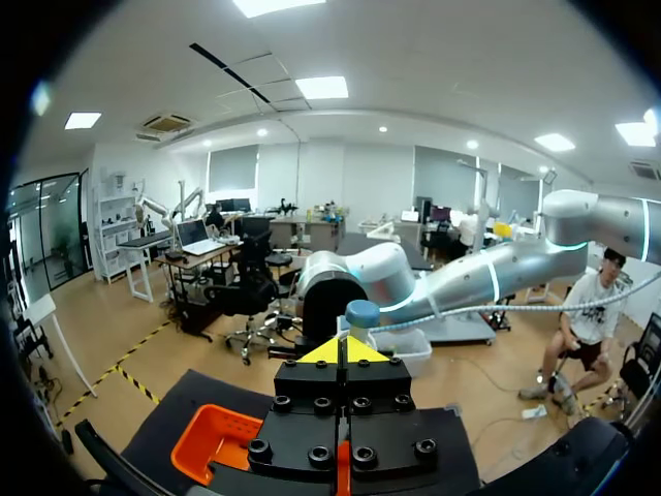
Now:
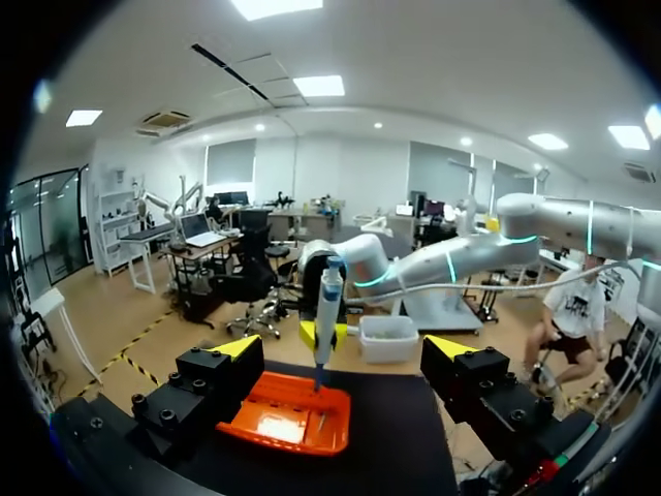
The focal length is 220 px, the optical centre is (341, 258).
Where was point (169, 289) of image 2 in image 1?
[167, 299]
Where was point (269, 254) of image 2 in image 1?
[270, 263]
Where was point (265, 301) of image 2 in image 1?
[266, 313]
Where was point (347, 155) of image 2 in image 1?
[351, 160]
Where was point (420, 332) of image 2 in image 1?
[432, 344]
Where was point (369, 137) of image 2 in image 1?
[373, 142]
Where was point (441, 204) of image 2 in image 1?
[447, 209]
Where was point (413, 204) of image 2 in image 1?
[419, 209]
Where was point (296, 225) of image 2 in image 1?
[300, 233]
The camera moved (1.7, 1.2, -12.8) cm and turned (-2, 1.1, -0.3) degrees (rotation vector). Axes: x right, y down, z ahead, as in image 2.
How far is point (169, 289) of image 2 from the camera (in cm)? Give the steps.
In image 1: (167, 299)
Lens distortion: too large to triangulate
Depth: about 220.9 cm
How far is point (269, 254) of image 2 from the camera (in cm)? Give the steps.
In image 1: (270, 263)
Lens distortion: small
Without the rotation = (270, 263) rotated by (2, -1.1, 0.3) degrees = (265, 255)
Parallax in x = 265 - 269 = -4 px, too small to triangulate
Depth: about 230.1 cm
